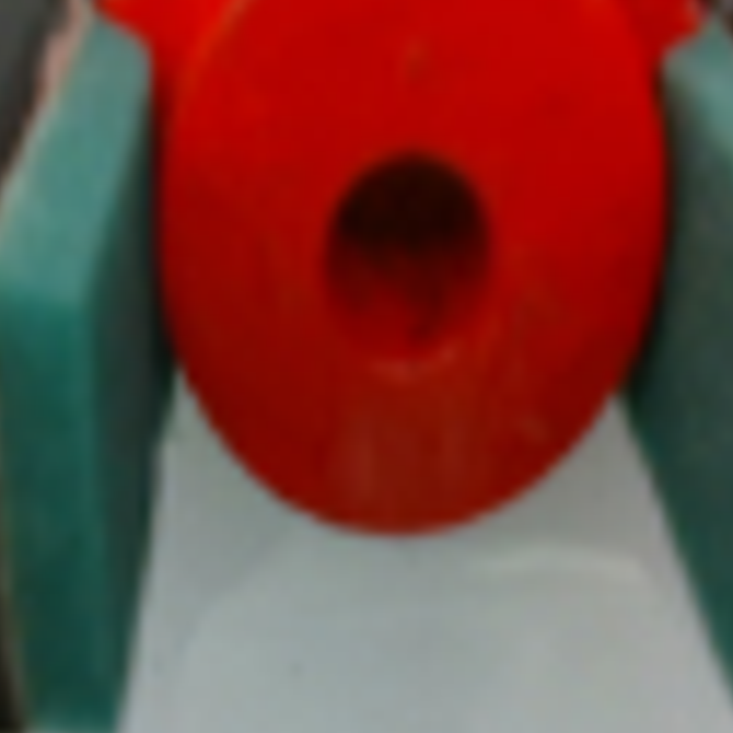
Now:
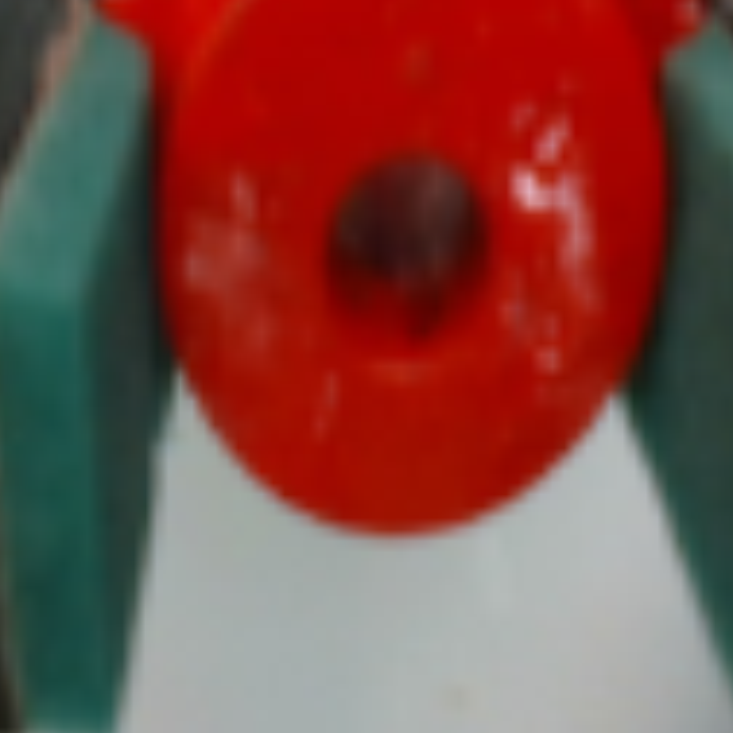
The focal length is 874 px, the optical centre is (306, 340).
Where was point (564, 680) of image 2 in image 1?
out of view
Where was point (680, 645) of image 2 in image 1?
out of view
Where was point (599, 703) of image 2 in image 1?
out of view
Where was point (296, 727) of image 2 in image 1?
out of view
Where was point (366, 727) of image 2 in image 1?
out of view
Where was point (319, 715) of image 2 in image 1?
out of view
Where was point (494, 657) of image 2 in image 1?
out of view
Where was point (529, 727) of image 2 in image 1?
out of view
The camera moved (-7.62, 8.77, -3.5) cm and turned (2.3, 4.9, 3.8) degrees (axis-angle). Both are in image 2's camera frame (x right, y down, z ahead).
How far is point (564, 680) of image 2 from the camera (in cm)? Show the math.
Match in image 1: out of view, so can't triangulate
Estimated depth ≈ 37.8 cm
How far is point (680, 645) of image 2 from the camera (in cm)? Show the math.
Match in image 1: out of view, so can't triangulate
Estimated depth ≈ 37.7 cm
